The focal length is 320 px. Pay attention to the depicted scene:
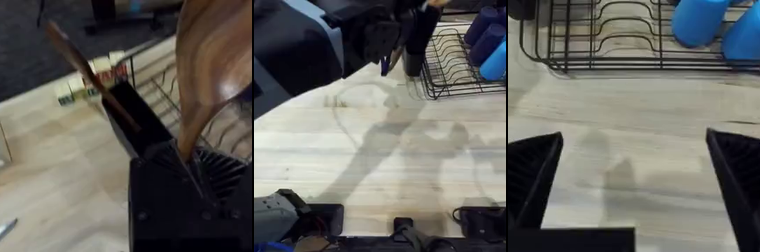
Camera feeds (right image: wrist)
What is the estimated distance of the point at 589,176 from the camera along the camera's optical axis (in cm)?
47.2

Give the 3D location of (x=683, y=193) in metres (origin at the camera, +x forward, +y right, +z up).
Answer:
(0.473, 0.072, -0.098)

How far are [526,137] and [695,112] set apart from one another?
0.26 m

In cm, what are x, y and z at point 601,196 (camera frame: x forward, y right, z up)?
(46.8, -4.8, -10.1)

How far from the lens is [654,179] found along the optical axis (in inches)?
18.68

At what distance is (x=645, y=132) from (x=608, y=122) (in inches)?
2.27

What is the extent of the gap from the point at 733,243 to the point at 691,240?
6.0 centimetres

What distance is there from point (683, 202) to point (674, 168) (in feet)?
0.16

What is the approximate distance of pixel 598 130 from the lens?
1.587ft

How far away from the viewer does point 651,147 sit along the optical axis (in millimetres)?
483

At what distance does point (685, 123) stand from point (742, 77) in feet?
0.40

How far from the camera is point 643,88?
1.634ft

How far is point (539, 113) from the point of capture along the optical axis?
1.591 feet

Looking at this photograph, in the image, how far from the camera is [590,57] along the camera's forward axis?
0.45m

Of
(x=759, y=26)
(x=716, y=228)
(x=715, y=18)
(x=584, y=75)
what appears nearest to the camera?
(x=759, y=26)

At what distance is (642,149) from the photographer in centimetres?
48.2

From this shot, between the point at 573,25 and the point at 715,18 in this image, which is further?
the point at 573,25

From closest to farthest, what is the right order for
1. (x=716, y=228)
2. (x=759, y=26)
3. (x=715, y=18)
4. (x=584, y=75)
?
(x=759, y=26) < (x=715, y=18) < (x=716, y=228) < (x=584, y=75)

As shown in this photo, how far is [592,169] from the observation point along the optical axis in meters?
0.47

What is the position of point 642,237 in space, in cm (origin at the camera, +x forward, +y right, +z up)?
(46.1, 1.1, -15.7)

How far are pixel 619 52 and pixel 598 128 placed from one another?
127 mm

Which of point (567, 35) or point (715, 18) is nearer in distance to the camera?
point (715, 18)

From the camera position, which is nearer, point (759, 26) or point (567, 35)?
point (759, 26)
